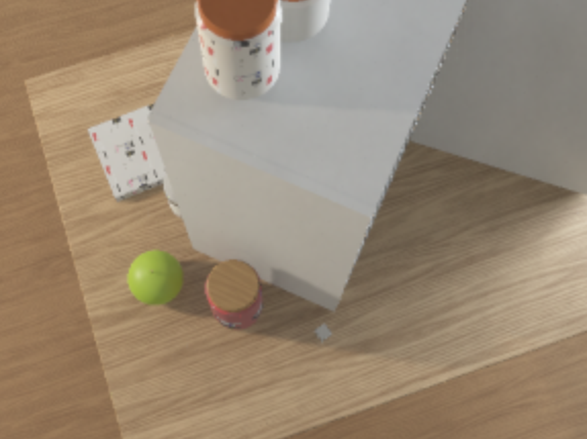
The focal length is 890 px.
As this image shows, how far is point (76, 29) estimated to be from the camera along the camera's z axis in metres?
2.259

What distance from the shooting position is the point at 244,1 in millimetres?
745

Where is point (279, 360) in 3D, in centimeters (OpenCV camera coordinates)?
(-2.1, 20.7, 131.8)

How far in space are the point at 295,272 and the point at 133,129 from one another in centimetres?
37.8

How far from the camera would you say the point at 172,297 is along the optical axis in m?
1.297

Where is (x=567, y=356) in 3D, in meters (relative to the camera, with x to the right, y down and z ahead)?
(0.630, 0.314, 2.063)

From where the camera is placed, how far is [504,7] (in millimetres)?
977

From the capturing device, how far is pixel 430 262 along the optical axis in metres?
1.363

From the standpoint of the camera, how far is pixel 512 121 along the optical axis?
1235 mm

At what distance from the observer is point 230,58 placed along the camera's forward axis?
776 millimetres

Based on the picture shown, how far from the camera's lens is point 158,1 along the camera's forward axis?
2.287m

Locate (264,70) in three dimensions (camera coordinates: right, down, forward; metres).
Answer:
(-0.027, -0.138, 0.817)

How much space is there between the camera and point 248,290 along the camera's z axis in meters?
1.189
